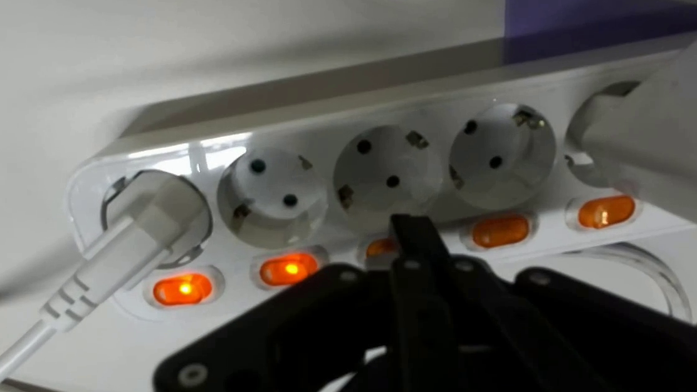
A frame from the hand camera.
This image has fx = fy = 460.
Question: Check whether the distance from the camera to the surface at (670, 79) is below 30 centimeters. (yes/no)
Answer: Yes

